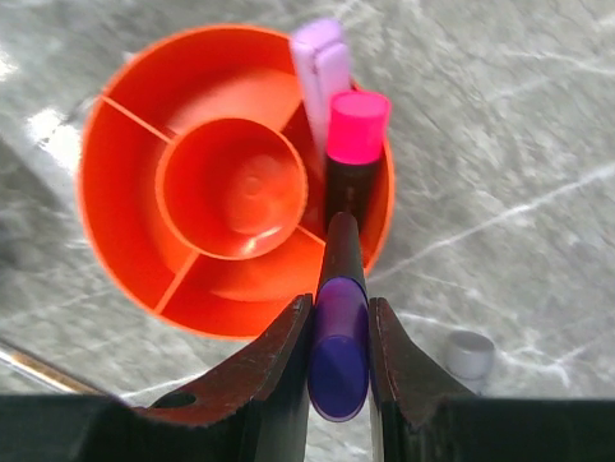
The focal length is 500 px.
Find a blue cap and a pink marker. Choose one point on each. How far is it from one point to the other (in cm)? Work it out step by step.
Blue cap: pixel (338, 365), depth ≈ 12.0 cm
Pink marker: pixel (361, 112), depth ≈ 21.3 cm
Gap across the image ≈ 8.5 cm
Depth gap = 21.3 - 12.0 = 9.3 cm
Total distance = sqrt(gap across the image^2 + depth gap^2) = sqrt(8.5^2 + 9.3^2) = 12.6 cm
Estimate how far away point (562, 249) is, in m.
0.352
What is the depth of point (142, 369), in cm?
34.8
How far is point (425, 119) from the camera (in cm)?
33.1
